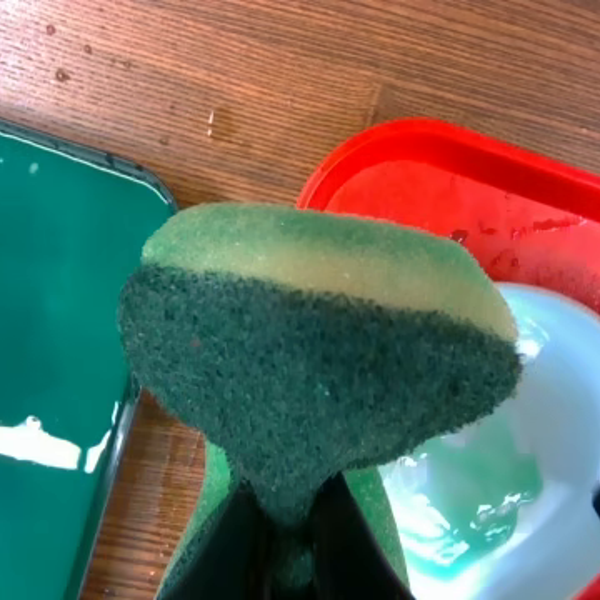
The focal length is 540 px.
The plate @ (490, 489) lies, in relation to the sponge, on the right side of it in the image.
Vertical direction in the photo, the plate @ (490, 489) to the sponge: up.
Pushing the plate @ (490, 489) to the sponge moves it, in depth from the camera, closer
